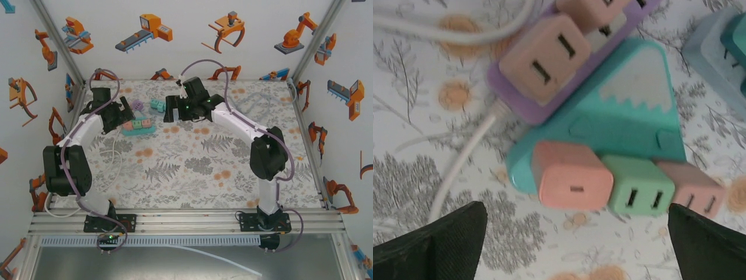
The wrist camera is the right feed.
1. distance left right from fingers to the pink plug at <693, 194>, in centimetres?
7.5 centimetres to the right
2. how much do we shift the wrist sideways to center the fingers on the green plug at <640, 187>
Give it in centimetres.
3.8 centimetres to the right
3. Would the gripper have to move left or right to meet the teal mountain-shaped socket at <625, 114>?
right
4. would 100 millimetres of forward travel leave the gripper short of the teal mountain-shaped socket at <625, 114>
no
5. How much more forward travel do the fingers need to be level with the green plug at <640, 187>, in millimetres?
24 millimetres
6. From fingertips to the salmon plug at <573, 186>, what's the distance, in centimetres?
2.0 centimetres
